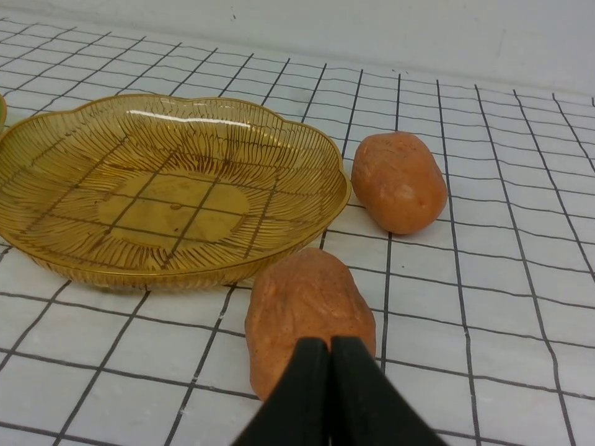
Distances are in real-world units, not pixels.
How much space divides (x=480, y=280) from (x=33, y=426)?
276 millimetres

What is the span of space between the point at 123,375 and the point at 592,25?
0.665 metres

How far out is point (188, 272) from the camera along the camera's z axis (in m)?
0.300

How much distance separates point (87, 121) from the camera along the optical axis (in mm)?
466

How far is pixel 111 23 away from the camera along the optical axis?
78.6 cm

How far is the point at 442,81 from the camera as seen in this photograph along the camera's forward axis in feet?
2.343

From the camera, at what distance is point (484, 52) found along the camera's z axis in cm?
71.5

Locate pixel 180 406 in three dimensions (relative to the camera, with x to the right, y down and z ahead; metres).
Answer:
(-0.057, 0.089, 0.274)

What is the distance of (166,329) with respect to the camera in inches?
12.42

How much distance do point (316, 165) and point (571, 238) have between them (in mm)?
206

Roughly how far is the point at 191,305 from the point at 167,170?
0.163 meters

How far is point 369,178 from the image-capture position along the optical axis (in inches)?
15.68

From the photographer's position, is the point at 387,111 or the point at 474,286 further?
the point at 387,111

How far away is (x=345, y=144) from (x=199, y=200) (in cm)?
17.3

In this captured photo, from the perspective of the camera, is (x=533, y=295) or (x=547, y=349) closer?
(x=547, y=349)

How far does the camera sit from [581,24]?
2.213ft

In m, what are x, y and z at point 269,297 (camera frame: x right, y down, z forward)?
(-0.014, 0.036, 0.270)

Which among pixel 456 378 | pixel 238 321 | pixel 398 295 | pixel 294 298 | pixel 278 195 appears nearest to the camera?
pixel 294 298

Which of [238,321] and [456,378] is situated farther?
[238,321]

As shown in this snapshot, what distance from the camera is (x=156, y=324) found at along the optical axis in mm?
319

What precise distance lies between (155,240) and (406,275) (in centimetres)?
17.1

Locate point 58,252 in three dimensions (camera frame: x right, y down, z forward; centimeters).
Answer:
(-15.1, 1.9, 36.0)

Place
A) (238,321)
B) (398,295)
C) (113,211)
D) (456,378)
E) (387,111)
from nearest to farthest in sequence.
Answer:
(456,378)
(238,321)
(398,295)
(113,211)
(387,111)
